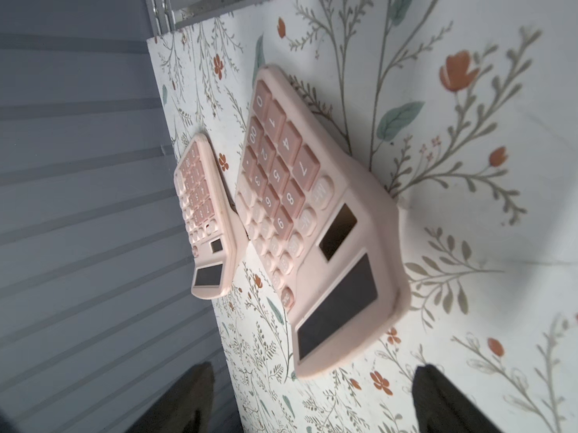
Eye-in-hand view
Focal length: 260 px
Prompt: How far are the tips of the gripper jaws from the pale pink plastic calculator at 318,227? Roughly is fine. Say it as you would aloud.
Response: seven centimetres

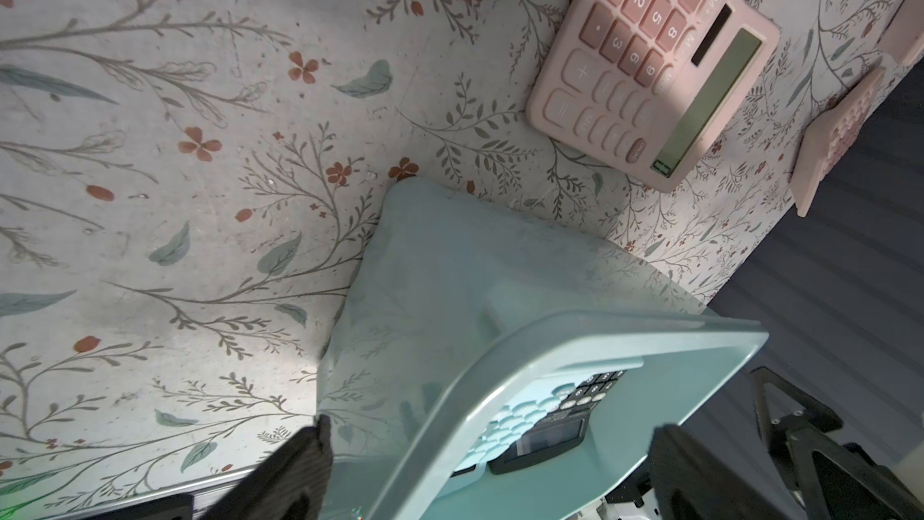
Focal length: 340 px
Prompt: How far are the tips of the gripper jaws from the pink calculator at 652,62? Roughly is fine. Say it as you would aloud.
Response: twenty-two centimetres

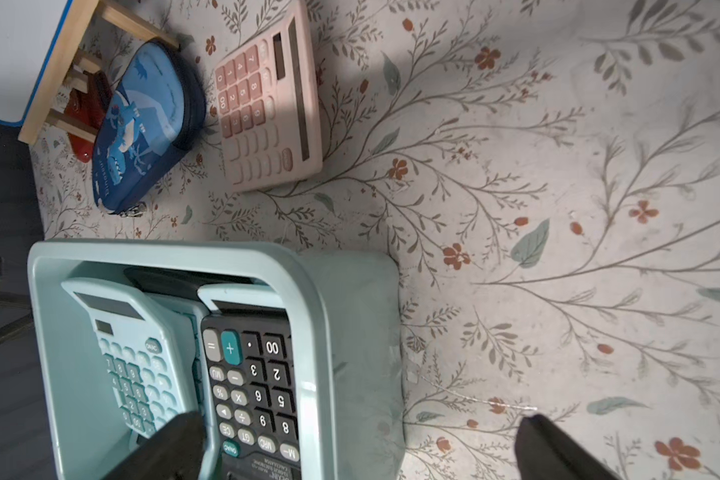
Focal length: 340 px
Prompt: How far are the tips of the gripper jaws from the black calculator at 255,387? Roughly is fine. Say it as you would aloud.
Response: sixteen centimetres

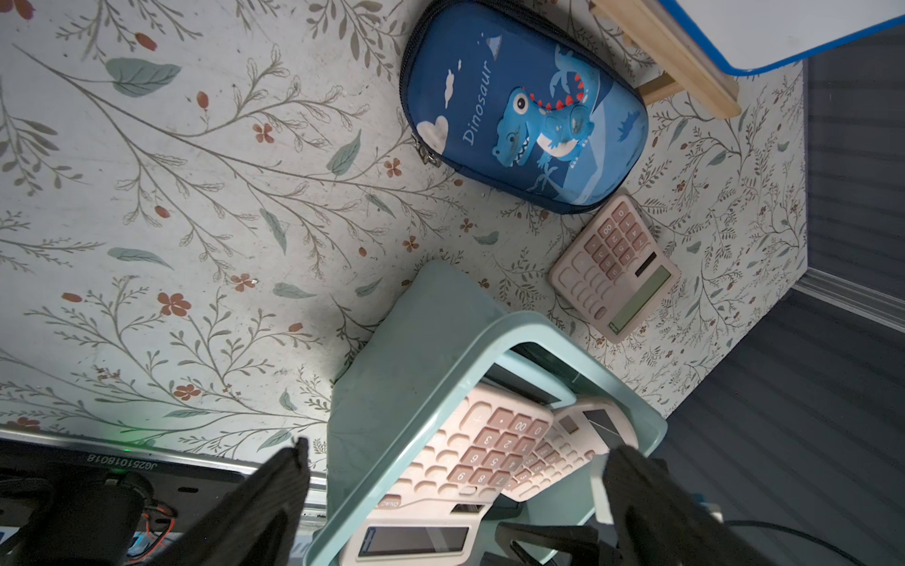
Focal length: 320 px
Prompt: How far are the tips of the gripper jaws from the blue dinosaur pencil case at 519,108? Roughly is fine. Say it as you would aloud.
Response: twenty-two centimetres

